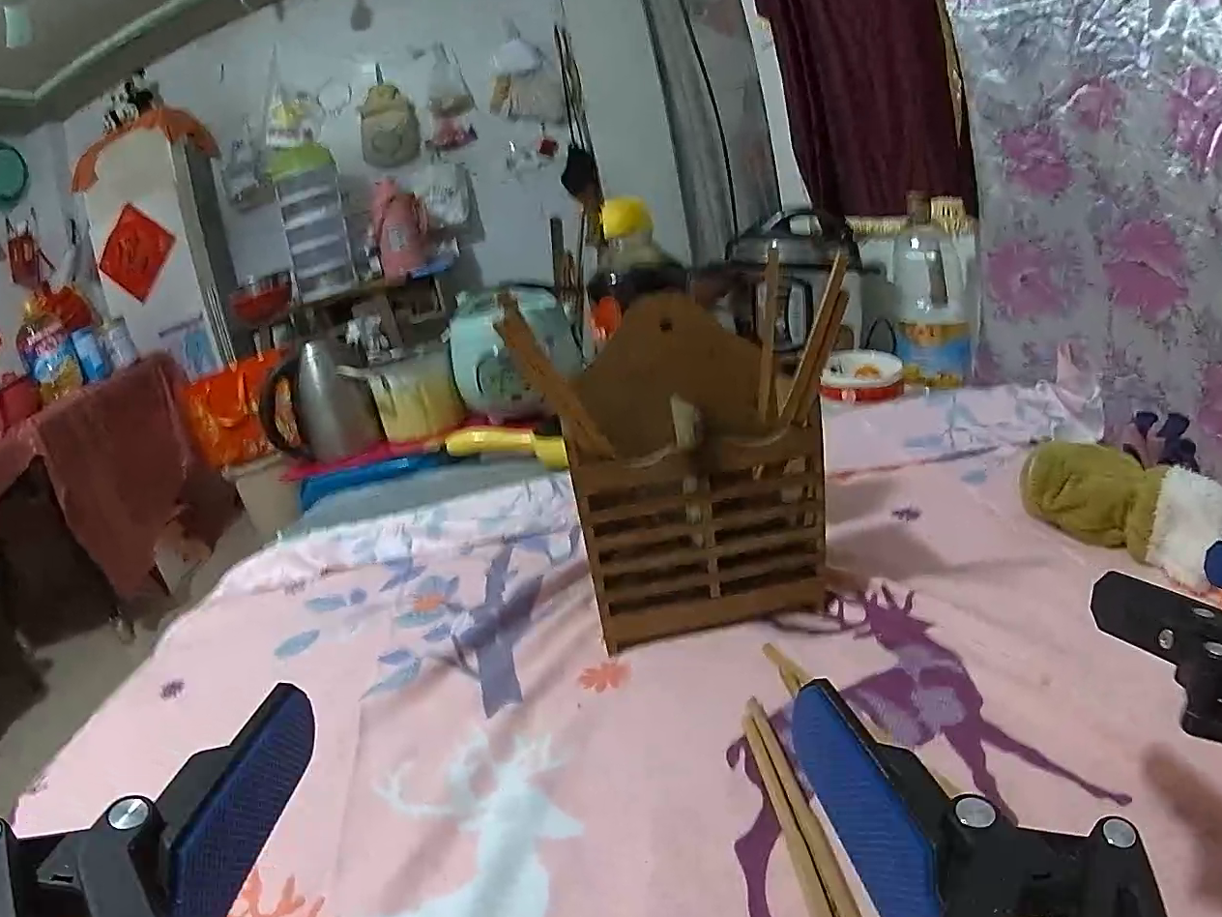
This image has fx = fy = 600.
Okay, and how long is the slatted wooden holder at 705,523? close to 20.5 cm
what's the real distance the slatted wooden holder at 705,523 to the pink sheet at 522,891 Roughly 21.3 cm.
